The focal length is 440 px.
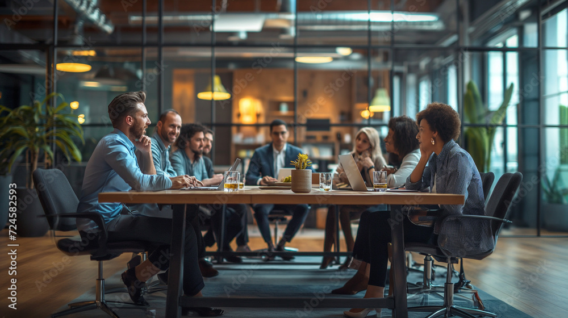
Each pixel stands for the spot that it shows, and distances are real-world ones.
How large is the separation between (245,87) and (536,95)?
584 cm

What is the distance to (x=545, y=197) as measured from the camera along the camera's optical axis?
6.38 m

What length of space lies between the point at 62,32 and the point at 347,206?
7418 millimetres

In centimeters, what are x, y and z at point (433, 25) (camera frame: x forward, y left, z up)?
(755, -256, 229)

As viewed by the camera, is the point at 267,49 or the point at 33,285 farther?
the point at 267,49

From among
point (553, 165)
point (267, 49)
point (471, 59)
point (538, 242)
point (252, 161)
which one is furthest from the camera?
point (267, 49)

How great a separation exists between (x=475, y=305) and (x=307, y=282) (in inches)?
47.1

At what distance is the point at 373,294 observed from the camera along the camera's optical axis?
2252 millimetres

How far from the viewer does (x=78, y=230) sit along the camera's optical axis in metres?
2.23

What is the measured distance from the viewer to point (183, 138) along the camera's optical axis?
3.71 m

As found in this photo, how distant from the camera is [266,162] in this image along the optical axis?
432 centimetres

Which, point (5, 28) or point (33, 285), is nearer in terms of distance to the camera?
point (33, 285)

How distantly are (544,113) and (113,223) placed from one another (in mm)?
6604

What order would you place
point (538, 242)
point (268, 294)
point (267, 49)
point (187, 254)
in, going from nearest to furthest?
point (187, 254), point (268, 294), point (538, 242), point (267, 49)

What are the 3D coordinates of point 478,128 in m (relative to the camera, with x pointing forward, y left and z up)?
(6.28, -2.78, 0.43)

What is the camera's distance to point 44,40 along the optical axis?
8320 millimetres

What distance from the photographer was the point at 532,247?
5.04 metres

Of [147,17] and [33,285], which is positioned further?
[147,17]

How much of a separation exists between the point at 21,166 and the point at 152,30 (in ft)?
13.2

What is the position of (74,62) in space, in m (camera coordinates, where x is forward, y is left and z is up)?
(7.26, 3.46, 1.60)

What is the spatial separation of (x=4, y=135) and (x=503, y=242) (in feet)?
20.3

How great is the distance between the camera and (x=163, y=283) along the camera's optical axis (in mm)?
3059

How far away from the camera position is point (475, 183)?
226 cm
